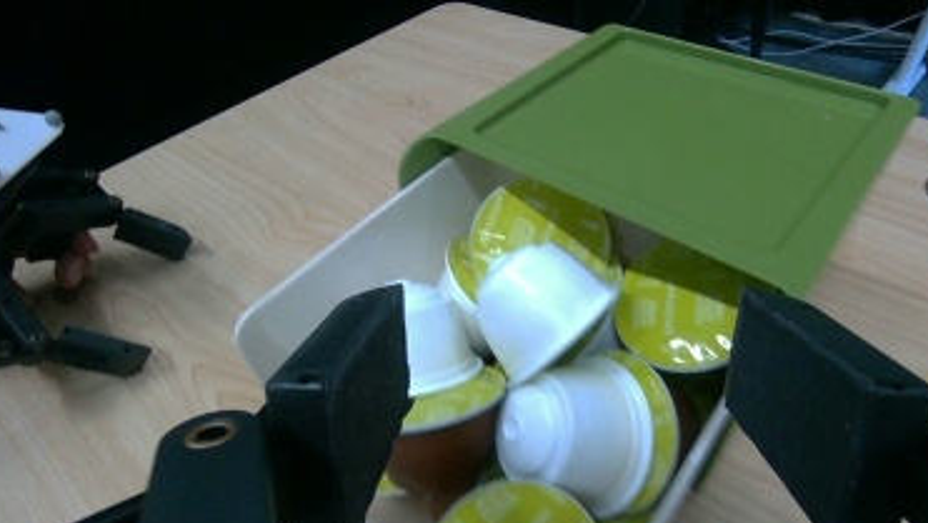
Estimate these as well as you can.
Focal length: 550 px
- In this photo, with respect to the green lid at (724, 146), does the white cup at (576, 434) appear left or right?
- Left.
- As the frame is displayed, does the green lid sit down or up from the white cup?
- Up.
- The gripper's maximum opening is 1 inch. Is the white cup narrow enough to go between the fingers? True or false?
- False.
